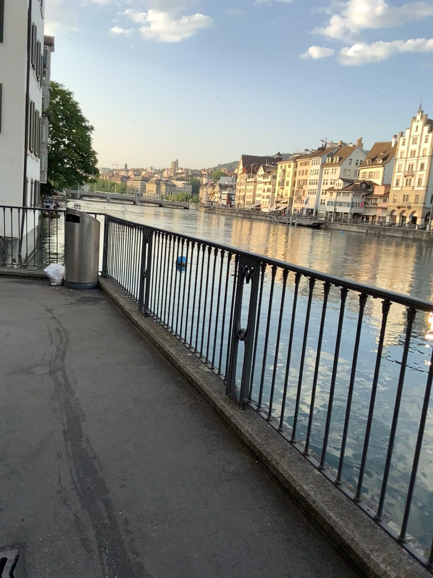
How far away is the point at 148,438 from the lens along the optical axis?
290 cm

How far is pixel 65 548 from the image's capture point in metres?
1.97

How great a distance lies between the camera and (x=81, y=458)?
2619mm

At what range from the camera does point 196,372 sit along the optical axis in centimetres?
364

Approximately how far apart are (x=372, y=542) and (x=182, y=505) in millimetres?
863

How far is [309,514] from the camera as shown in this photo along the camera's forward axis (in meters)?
2.26

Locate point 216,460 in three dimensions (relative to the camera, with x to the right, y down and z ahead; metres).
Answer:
(-0.01, 0.97, 2.70)

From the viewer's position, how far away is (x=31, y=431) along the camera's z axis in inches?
113

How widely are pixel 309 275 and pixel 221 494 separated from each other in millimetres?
1176

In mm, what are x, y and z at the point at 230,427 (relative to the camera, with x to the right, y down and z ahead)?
(79, 878, 3029)

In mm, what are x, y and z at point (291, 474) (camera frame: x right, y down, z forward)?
(364, 925, 2381)

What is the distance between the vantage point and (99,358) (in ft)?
13.7

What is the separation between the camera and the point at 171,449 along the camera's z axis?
2789mm

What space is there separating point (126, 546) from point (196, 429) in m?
1.10

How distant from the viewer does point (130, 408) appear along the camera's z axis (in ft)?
10.7
